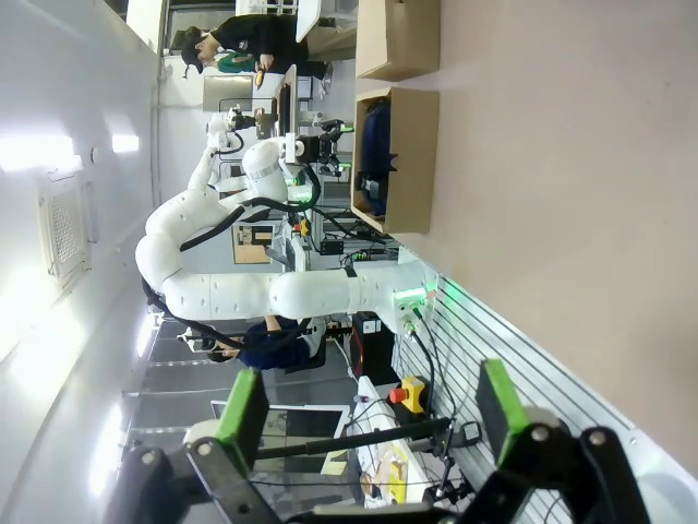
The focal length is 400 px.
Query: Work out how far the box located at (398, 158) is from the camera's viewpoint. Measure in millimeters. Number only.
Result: 608
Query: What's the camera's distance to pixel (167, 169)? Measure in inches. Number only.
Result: 202.6
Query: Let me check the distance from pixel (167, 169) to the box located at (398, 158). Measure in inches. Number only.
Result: 214.4
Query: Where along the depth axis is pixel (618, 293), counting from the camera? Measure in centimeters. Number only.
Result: 30.1
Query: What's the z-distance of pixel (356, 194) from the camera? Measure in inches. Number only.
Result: 31.5
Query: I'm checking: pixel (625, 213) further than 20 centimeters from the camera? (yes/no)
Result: Yes
